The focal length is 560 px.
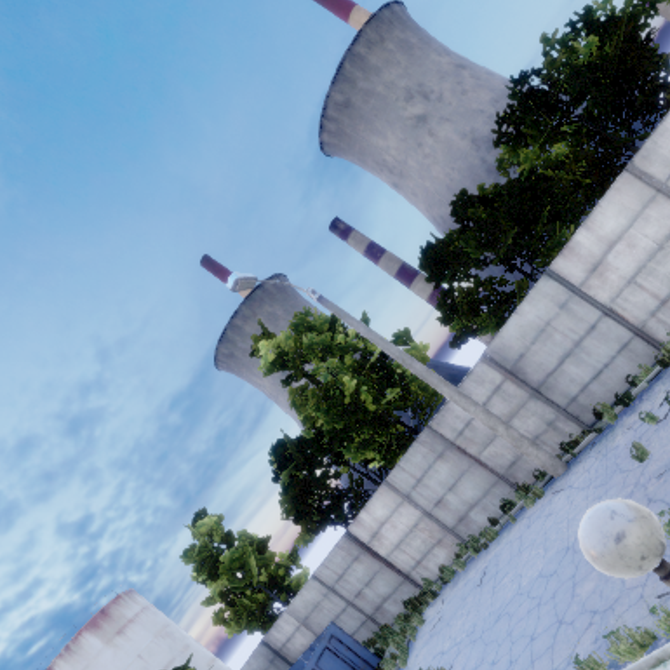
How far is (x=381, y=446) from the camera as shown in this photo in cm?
2013

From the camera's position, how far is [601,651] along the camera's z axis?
24.9ft

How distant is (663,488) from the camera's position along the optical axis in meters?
9.52

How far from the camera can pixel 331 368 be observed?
20611 millimetres

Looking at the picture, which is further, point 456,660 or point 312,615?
point 312,615

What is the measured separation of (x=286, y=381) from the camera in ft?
69.3

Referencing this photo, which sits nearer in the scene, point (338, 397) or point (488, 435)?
point (488, 435)

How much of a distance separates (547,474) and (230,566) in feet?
55.8

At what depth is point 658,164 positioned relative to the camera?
44.9 feet

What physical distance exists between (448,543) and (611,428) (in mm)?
7309

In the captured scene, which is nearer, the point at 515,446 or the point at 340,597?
the point at 515,446

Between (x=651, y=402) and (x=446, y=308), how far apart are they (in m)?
6.75

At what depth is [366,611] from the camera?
68.4 ft

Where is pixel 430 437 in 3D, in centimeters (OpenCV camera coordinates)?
(312, 343, 1781)

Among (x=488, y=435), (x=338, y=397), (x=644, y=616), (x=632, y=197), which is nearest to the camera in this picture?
(x=644, y=616)

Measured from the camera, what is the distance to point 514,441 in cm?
1524

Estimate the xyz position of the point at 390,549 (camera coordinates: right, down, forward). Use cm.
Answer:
(207, 798, 1961)

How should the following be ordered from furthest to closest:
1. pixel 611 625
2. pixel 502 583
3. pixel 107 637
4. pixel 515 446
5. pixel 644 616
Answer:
pixel 107 637, pixel 515 446, pixel 502 583, pixel 611 625, pixel 644 616

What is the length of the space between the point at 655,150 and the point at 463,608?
486 inches

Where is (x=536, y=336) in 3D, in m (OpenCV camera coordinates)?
(5.64, 0.16, 15.70)

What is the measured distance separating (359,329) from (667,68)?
1130cm

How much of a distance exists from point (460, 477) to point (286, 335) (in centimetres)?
832

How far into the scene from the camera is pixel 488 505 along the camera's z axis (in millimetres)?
17593
